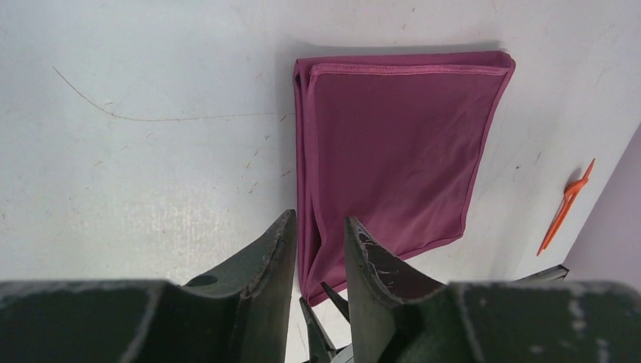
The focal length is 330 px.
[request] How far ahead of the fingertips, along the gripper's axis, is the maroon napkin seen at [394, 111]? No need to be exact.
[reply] 16 centimeters
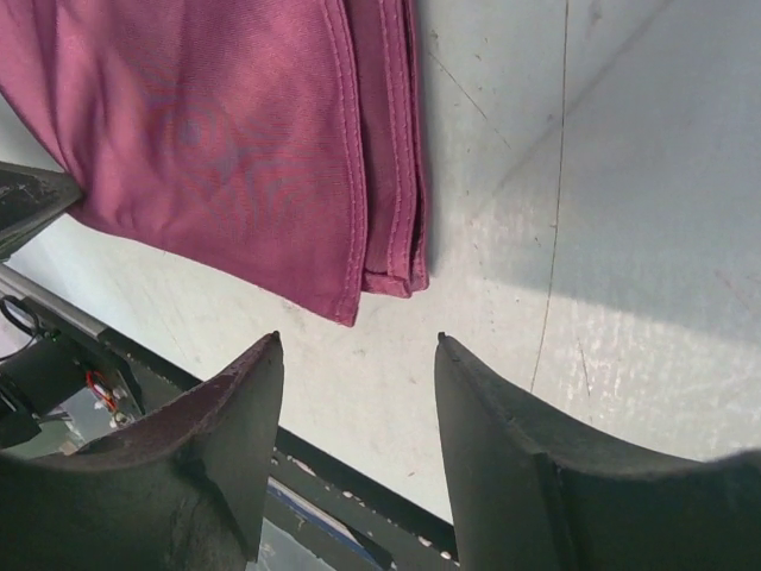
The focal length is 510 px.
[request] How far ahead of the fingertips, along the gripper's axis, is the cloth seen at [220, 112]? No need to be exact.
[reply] 9 centimeters
